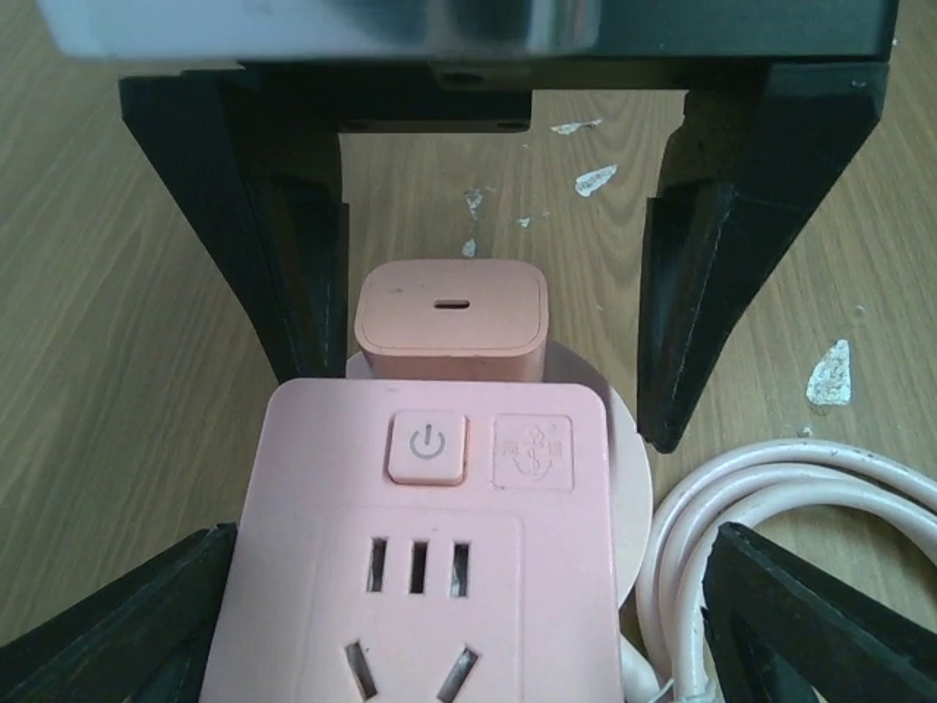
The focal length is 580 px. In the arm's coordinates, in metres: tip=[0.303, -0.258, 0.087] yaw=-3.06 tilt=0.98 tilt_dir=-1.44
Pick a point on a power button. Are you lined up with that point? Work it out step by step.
Power button: at (428, 438)
Going straight down, the gripper lands at: (470, 563)
Offset right in the image ~ -0.006 m
Offset up in the image ~ 0.017 m
Image right, in the arm's axes = (cos(yaw), sin(yaw)) = (cos(-3.06), sin(-3.06)) = (-0.997, -0.082)
Image up, in the arm's axes = (-sin(yaw), cos(yaw)) = (0.082, -0.997)
Move = offset right * image right + offset up * image up = -0.006 * (-0.997, -0.082) + 0.017 * (0.082, -0.997) = (0.007, -0.016) m
Goal = tip + move = (0.303, -0.258) + (0.007, -0.016) = (0.310, -0.274) m
Length of the move = sqrt(0.007**2 + (-0.016)**2) = 0.017 m
Lined up (within 0.02 m)? 0.017 < 0.02, so yes
